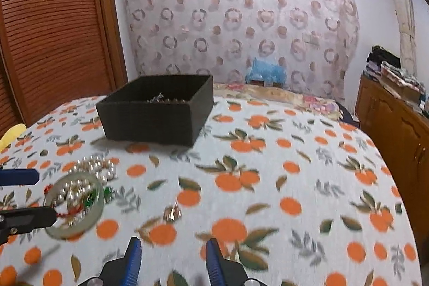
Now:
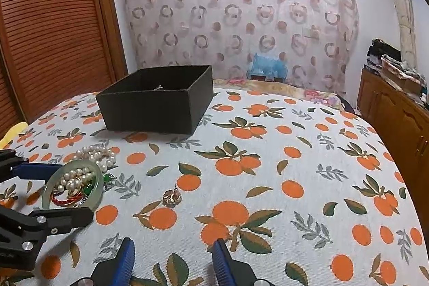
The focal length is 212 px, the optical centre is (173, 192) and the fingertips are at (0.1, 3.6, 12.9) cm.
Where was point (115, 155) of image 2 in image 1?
[115, 166]
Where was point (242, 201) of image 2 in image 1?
[241, 218]
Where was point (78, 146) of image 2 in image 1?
[77, 155]
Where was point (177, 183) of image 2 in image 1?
[177, 199]
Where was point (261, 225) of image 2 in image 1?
[258, 242]
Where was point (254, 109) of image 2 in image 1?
[254, 121]
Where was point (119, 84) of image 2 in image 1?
[119, 92]
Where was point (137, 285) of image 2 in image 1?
out of view
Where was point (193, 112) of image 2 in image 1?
[193, 124]
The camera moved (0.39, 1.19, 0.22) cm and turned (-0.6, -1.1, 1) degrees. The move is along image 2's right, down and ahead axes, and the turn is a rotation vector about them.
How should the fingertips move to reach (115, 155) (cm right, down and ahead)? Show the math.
Match in image 1: (115, 166)
Lens distortion: too large to triangulate
Depth ≈ 23.7 cm
Right of the camera ≈ -6.7 cm
Down from the camera ≈ -4.3 cm
From the fingertips = (right, down, depth) − fingertips = (-6.7, -4.3, 23.7) − (0.1, 3.6, 12.9) = (-6.8, -7.9, 10.8) cm
Between the fingers? no
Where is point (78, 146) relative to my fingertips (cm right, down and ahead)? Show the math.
Match in image 1: (77, 155)
Lens distortion: too large to triangulate
Depth ≈ 27.0 cm
Right of the camera ≈ -13.3 cm
Down from the camera ≈ -6.4 cm
From the fingertips = (right, down, depth) − fingertips = (-13.3, -6.4, 27.0) − (0.1, 3.6, 12.9) = (-13.4, -10.0, 14.1) cm
Between the fingers? no
